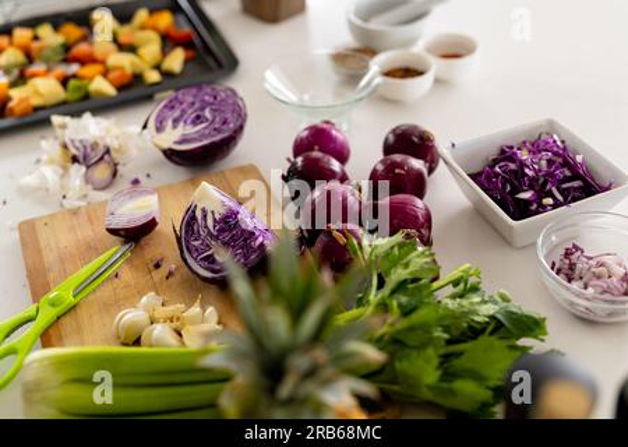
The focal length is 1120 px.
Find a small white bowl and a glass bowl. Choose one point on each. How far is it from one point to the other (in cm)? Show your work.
Small white bowl: pixel (405, 84), depth ≈ 147.0 cm
Glass bowl: pixel (323, 84), depth ≈ 151.0 cm
Offset in the image plane ≈ 10.8 cm
Depth offset = 151.0 − 147.0 = 4.0 cm
Straight-line distance = √(offset in the image plane² + depth offset²) = √(10.8² + 4.0²) = 11.5 cm
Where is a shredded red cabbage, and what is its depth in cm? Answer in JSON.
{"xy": [536, 178], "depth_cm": 123.8}
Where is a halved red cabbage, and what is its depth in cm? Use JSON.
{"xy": [198, 125], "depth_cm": 137.5}
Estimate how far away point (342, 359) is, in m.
0.91
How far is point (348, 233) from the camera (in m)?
1.15
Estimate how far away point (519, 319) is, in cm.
107.1
